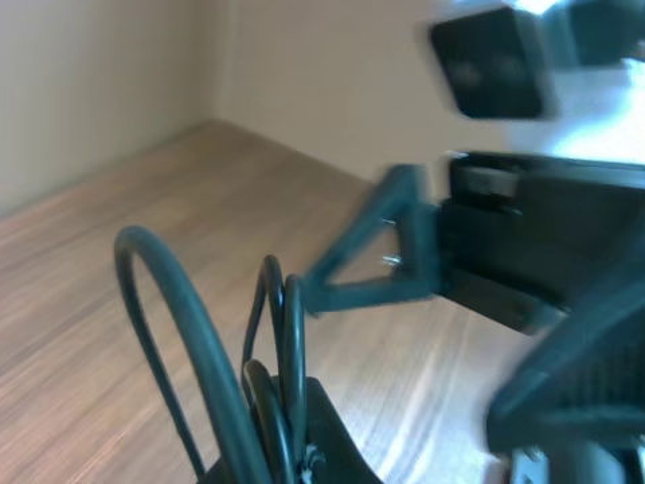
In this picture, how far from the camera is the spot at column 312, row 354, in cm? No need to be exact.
55 cm

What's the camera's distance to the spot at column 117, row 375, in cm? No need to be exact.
46 cm

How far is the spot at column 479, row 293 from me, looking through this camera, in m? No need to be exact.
0.19 m

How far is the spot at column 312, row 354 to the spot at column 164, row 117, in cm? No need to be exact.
58 cm

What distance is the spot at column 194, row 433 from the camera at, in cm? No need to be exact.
44 cm

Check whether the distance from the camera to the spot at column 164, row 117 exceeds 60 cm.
Yes

